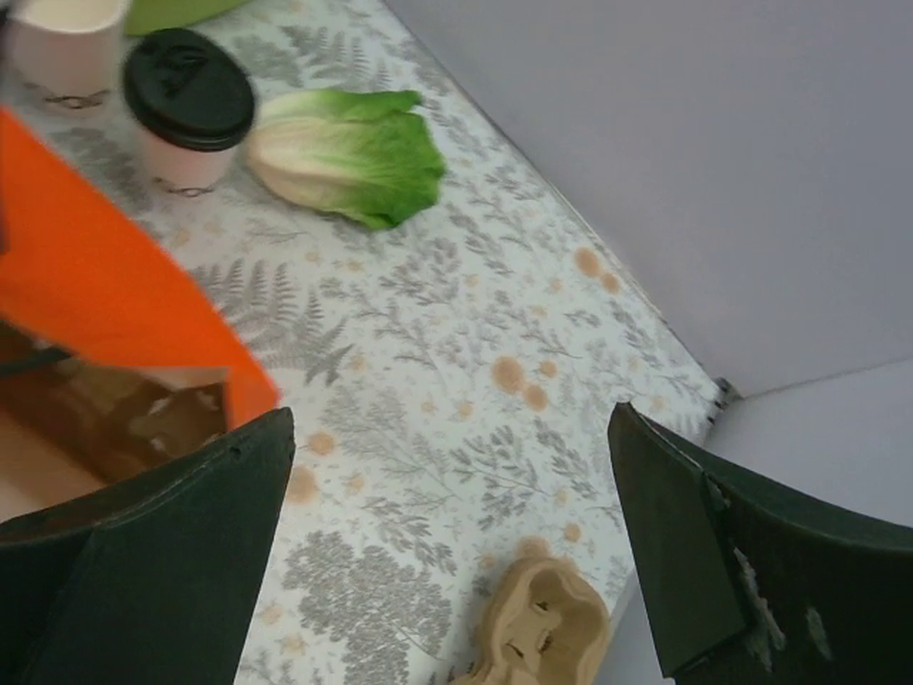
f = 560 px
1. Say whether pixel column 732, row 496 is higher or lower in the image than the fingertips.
lower
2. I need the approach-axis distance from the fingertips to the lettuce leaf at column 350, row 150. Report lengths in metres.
0.361
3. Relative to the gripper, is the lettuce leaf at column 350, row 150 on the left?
yes
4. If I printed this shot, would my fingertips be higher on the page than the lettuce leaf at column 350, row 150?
no
